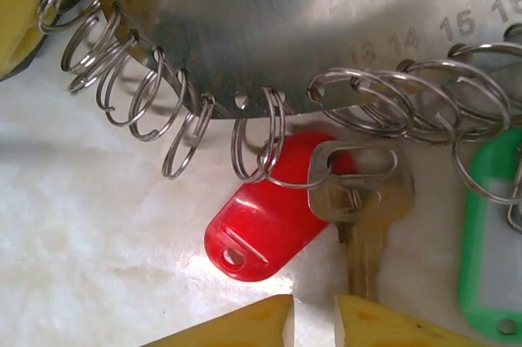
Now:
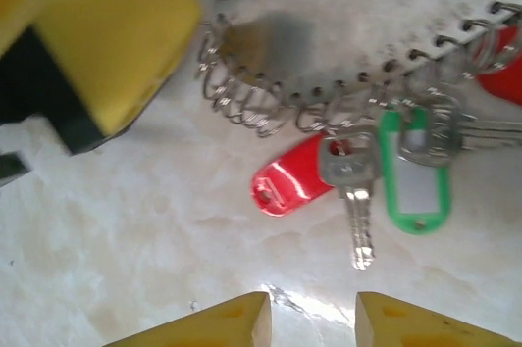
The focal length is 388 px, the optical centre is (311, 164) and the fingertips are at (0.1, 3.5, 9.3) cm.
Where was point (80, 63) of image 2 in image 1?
out of view
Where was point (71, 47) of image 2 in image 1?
out of view
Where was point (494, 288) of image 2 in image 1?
out of view
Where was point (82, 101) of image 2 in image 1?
out of view
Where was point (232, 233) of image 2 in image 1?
[170, 293]
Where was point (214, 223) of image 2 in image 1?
[142, 274]
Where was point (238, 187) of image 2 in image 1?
[180, 227]
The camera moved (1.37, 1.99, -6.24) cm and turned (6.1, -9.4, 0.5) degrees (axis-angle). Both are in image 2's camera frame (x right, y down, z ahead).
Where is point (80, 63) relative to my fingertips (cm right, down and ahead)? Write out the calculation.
Match in image 1: out of view, so can't triangulate
Depth by eye ≈ 14.2 cm
Right of the camera ≈ -8.6 cm
Down from the camera ≈ -3.8 cm
From the fingertips = (right, down, depth) − fingertips = (-8.6, -3.8, 14.2) − (0.1, 3.5, 9.3) = (-8.7, -7.3, 4.9) cm
Between the fingers? no
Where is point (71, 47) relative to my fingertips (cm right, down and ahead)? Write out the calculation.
Match in image 1: out of view, so can't triangulate
Depth by eye ≈ 14.0 cm
Right of the camera ≈ -8.8 cm
Down from the camera ≈ -4.3 cm
From the fingertips = (right, down, depth) − fingertips = (-8.8, -4.3, 14.0) − (0.1, 3.5, 9.3) = (-8.9, -7.8, 4.7) cm
Between the fingers? no
